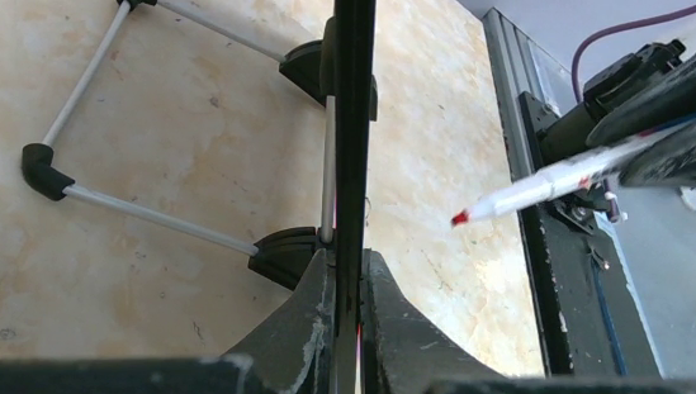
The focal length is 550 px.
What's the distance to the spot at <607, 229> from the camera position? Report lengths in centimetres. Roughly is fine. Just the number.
56

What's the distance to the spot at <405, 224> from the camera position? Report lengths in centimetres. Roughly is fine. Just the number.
36

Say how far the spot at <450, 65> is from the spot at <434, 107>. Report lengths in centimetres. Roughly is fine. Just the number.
10

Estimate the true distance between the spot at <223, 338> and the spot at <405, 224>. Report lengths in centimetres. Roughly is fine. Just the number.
16

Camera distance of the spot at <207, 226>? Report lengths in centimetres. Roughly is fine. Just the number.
26

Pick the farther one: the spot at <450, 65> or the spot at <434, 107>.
spot at <450, 65>

